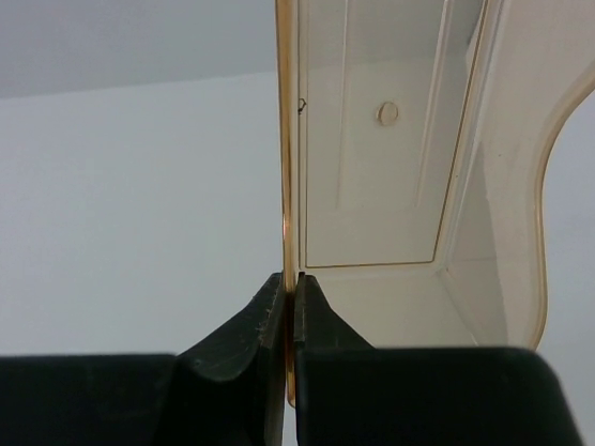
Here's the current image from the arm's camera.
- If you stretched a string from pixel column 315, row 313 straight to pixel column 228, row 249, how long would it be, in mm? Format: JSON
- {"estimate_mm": 645}
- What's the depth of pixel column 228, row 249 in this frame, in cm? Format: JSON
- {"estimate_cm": 73.3}
